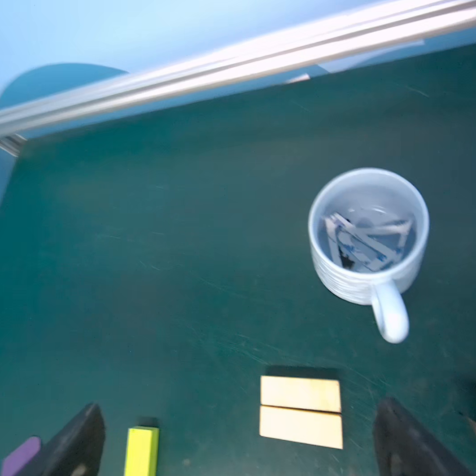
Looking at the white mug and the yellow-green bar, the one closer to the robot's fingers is the white mug.
